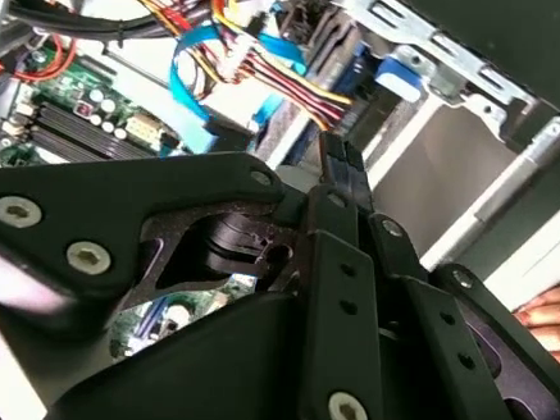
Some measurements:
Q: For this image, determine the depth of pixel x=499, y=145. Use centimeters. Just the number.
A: 24.0
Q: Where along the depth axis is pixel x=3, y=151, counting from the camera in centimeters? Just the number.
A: 37.0
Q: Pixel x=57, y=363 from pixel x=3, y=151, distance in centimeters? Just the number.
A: 35.1
